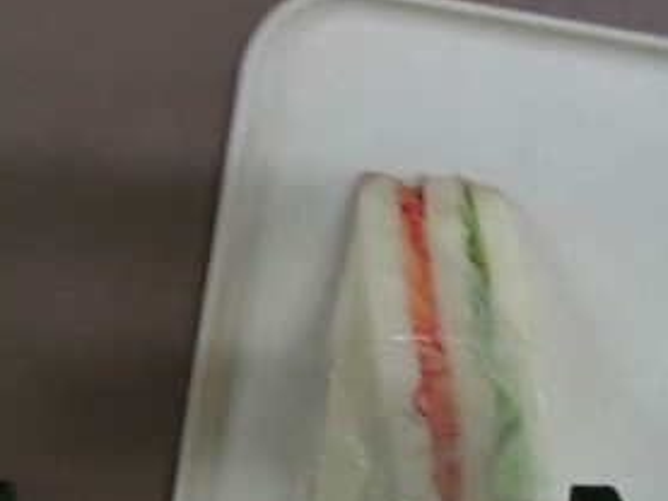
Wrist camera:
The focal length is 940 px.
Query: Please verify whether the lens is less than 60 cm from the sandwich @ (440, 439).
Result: Yes.
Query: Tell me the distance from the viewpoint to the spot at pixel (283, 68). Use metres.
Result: 0.299 m.
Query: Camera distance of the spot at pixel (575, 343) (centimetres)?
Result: 30.9 cm.
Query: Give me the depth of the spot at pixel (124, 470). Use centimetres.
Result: 32.9 cm.
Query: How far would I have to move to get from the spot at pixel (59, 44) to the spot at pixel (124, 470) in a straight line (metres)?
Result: 0.146 m.
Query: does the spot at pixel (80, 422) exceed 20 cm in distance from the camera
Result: Yes.
